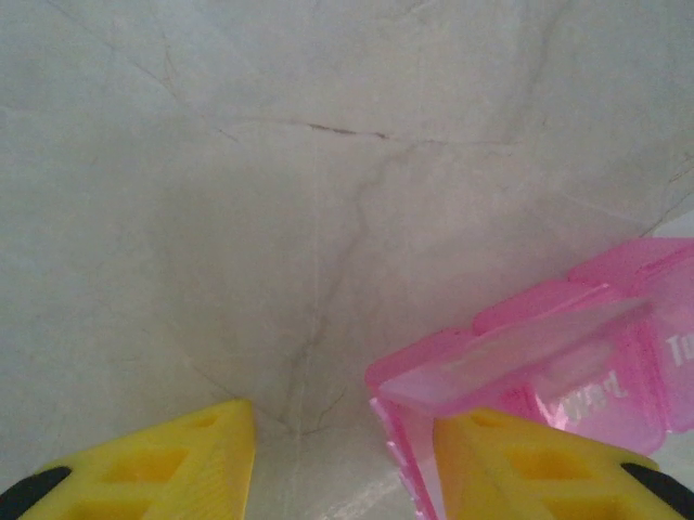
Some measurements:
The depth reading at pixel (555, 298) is 97 millimetres.
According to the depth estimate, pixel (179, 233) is 86 millimetres from the camera.
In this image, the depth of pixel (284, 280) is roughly 92 millimetres.
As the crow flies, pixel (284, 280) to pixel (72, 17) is 63 millimetres.
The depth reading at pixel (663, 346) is 90 millimetres.
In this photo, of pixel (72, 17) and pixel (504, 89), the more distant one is pixel (504, 89).
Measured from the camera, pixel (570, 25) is 102 millimetres away.
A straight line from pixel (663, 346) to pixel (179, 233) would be 105 millimetres long.
